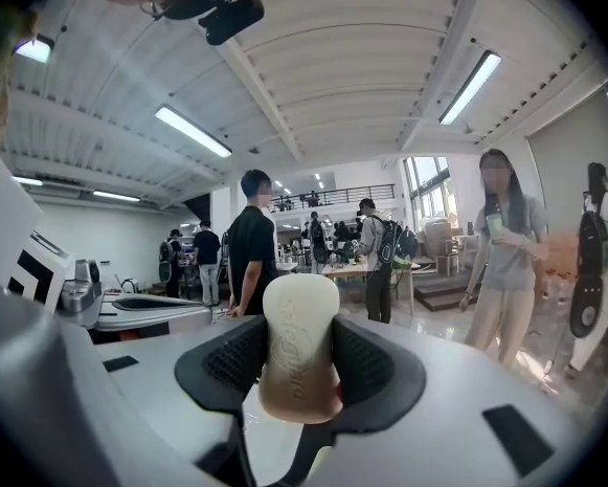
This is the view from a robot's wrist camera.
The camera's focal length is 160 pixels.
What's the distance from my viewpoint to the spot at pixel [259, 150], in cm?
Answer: 240.2 centimeters.
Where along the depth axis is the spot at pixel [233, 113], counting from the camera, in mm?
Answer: 1543 millimeters.
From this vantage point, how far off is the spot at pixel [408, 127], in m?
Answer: 1.892 meters.
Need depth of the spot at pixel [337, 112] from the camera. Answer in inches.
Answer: 70.1 inches.
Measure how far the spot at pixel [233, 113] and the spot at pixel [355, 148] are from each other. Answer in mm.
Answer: 2100 millimeters.
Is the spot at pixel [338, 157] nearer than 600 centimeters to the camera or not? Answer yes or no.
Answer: Yes.
